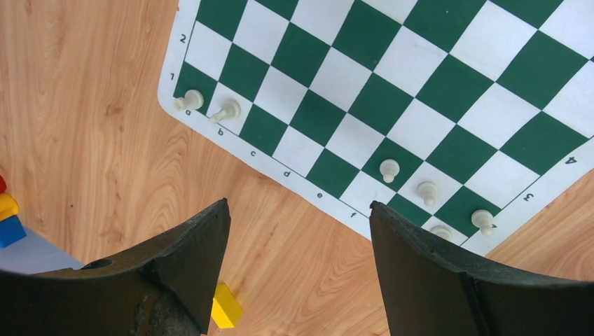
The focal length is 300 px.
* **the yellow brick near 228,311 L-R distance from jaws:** left 92 mm
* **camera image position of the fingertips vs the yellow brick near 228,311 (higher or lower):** higher
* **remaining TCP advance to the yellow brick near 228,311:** 19 mm
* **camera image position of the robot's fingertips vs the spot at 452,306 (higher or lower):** higher
